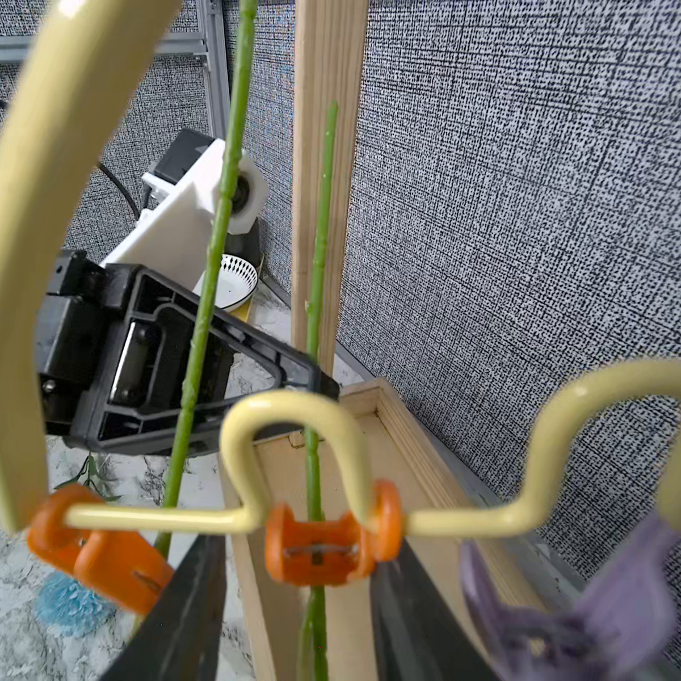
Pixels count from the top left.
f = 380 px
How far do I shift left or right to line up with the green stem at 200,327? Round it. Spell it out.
Left: four centimetres
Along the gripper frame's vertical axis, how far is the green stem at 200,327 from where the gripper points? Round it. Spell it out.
Up: three centimetres
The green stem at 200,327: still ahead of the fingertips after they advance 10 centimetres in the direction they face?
No
